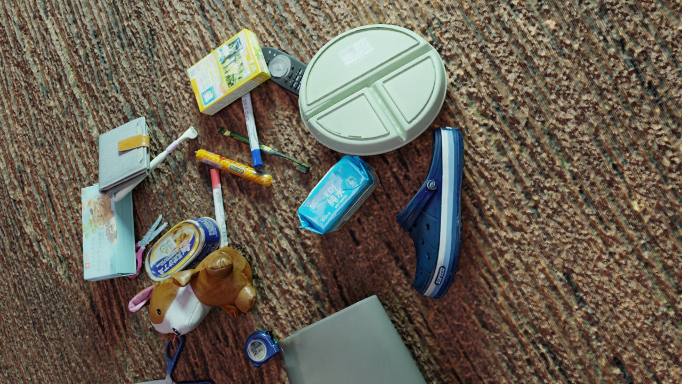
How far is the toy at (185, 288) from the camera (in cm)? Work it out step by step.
Opposite edges: (150, 322), (250, 266)
Actual size ≈ 19.0 cm
Size in pixels = √((250 − 150)² + (322 − 266)²) = 115 px
Focal length ≈ 490 px
Depth = focal length × actual size / size in pixels = 490 × 19.0 / 115 = 81.0 cm
